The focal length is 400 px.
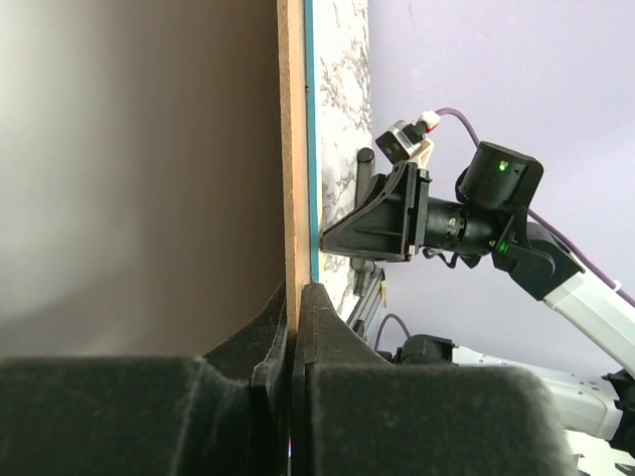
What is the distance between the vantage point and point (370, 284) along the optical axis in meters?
0.757

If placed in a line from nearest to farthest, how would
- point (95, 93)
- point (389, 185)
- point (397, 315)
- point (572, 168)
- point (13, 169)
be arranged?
point (13, 169) → point (95, 93) → point (389, 185) → point (572, 168) → point (397, 315)

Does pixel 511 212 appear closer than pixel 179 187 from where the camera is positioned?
No

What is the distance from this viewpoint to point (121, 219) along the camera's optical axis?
18.5 cm

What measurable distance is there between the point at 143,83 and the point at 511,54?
2.167ft

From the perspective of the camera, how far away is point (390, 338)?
88.3 centimetres

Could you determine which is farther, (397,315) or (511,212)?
(397,315)

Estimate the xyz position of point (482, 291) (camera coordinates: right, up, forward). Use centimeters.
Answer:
(33.5, -10.8, 79.4)

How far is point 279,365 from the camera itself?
0.076 metres

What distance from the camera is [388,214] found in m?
0.396

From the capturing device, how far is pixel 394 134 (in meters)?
0.434

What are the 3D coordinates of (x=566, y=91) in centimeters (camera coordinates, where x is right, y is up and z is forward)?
(41.1, 24.3, 64.6)

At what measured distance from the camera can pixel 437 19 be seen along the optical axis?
67.9cm

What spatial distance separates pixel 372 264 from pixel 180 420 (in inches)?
24.22

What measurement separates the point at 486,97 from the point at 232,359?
2.417ft

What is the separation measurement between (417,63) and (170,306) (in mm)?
654

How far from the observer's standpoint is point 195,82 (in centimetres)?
23.7

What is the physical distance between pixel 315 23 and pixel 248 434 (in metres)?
0.465

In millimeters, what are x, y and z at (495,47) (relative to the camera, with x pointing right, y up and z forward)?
(301, 322, 663)

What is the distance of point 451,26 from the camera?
26.58 inches

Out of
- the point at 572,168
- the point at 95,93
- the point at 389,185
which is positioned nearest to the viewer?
the point at 95,93

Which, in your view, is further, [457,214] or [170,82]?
[457,214]
